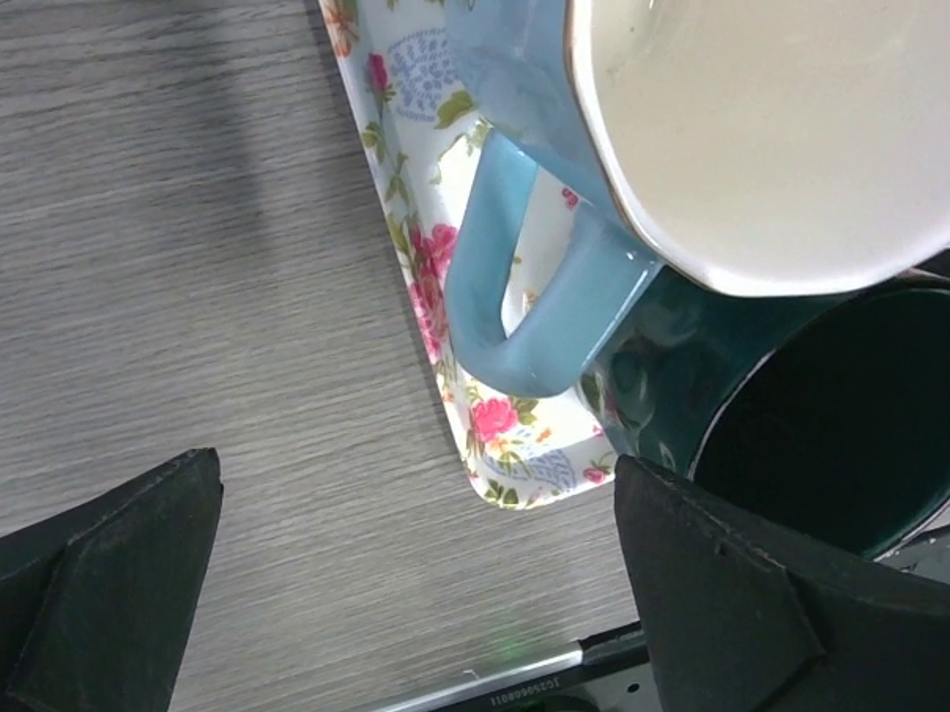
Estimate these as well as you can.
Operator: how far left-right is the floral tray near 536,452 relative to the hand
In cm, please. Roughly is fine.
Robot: Right by 4 centimetres
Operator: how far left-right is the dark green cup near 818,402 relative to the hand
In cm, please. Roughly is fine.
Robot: Right by 12 centimetres
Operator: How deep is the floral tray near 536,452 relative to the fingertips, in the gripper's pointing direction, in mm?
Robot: Roughly 60 millimetres
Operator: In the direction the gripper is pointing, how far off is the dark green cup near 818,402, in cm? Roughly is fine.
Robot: Roughly 4 centimetres
